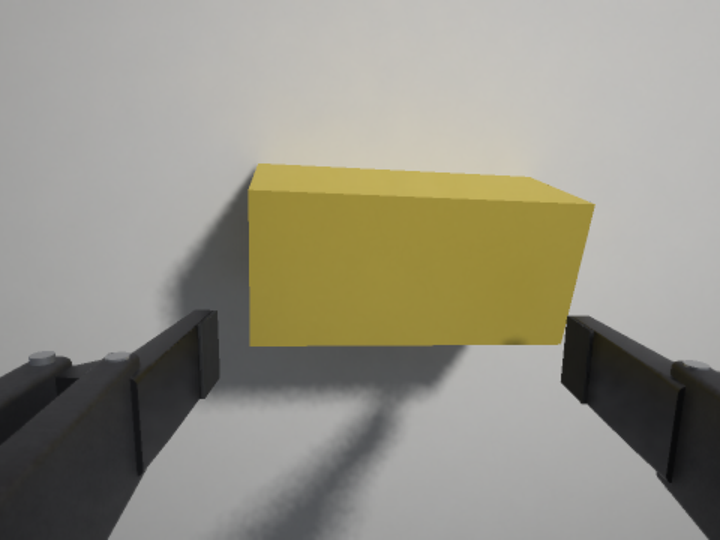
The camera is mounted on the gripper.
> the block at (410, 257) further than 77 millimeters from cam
yes
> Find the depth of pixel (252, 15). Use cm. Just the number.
16.0
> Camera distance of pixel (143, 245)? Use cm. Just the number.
18.2
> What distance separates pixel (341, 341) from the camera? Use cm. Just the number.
15.6
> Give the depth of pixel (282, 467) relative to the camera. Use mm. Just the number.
228
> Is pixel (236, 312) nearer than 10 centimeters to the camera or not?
no
